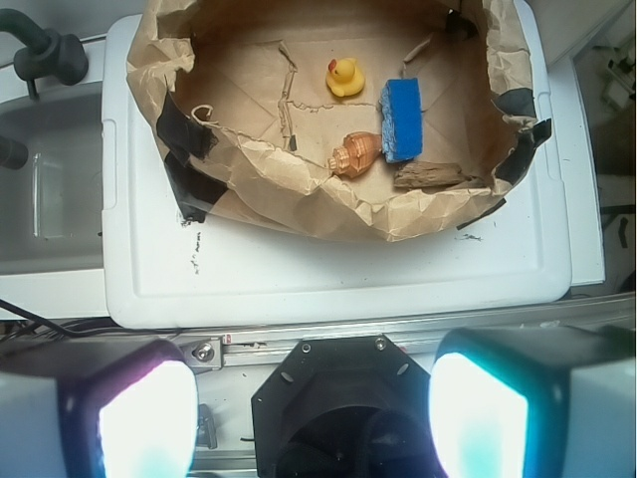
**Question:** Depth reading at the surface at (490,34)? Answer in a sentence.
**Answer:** The photo places the surface at (490,34) at a depth of 188 mm.

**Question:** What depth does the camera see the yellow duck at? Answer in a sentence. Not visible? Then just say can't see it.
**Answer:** The photo places the yellow duck at a depth of 271 mm.

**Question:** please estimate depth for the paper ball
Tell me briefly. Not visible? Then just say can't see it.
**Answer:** can't see it

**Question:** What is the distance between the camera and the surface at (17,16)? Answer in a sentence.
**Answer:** Measured from the camera, the surface at (17,16) is 237 mm away.

